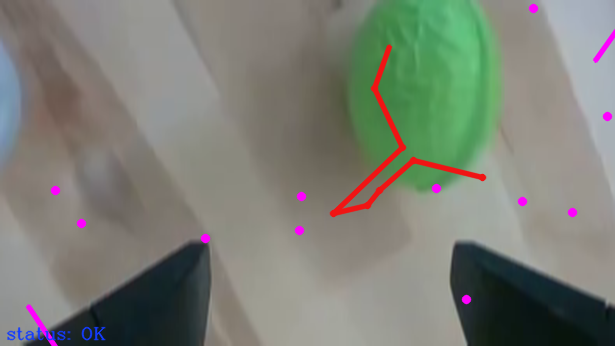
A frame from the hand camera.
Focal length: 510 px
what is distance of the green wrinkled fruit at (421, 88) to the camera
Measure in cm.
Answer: The green wrinkled fruit at (421, 88) lies at roughly 15.8 centimeters from the camera.
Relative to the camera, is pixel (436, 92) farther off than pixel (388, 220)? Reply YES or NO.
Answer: NO.
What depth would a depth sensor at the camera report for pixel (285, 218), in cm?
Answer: Seen from the camera, pixel (285, 218) lies at a depth of 20.0 centimeters.
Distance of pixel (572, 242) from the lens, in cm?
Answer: The depth of pixel (572, 242) is 22.1 centimeters.
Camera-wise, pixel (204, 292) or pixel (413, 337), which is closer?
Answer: Comparing pixel (204, 292) and pixel (413, 337), the smaller distance from the camera belongs to pixel (204, 292).
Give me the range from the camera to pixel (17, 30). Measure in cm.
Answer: Pixel (17, 30) is at a depth of 17.7 centimeters.
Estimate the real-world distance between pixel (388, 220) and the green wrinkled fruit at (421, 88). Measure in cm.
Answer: Between pixel (388, 220) and the green wrinkled fruit at (421, 88), the distance is 6.7 centimeters.
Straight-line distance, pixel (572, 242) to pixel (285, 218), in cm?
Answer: The distance from pixel (572, 242) to pixel (285, 218) is 12.6 centimeters.
